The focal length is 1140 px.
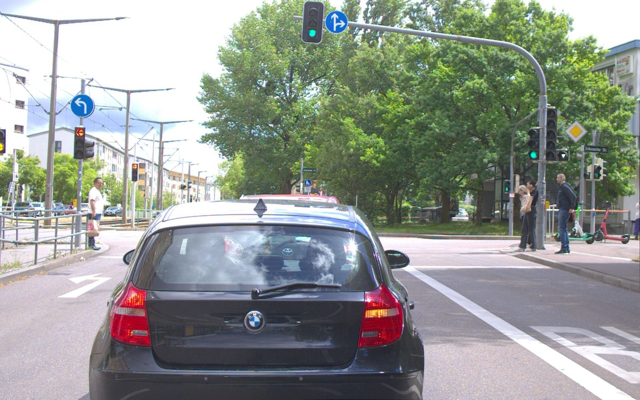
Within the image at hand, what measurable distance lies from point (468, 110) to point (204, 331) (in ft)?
183

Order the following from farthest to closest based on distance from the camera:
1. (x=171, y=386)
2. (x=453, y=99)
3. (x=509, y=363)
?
(x=453, y=99) > (x=509, y=363) > (x=171, y=386)

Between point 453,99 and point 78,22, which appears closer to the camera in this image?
point 78,22

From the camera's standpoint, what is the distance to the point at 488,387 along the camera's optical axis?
885 cm

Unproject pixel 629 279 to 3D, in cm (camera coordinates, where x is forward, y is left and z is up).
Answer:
(1919, -523, -139)

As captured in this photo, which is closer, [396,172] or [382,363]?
[382,363]

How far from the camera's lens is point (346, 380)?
5353 mm

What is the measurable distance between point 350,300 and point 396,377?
0.45 meters

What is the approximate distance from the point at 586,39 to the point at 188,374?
54.8 metres

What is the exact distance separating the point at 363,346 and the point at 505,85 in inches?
2105

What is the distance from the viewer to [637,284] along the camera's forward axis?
18.3 metres

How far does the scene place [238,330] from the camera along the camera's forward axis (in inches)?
209

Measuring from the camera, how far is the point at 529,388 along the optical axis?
883 cm

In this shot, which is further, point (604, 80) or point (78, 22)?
point (604, 80)

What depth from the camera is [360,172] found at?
7314 centimetres

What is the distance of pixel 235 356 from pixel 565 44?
53.3m

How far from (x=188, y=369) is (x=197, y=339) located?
0.47 ft

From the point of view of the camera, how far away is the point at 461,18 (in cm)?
6999

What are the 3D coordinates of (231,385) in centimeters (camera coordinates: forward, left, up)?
(524, 40, -86)

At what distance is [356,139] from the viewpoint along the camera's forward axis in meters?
70.6

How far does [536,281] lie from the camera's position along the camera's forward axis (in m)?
19.7

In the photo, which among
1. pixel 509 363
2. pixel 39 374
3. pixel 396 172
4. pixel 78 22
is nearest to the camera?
pixel 39 374

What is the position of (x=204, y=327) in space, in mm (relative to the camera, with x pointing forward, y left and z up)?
(5375, 534, -615)
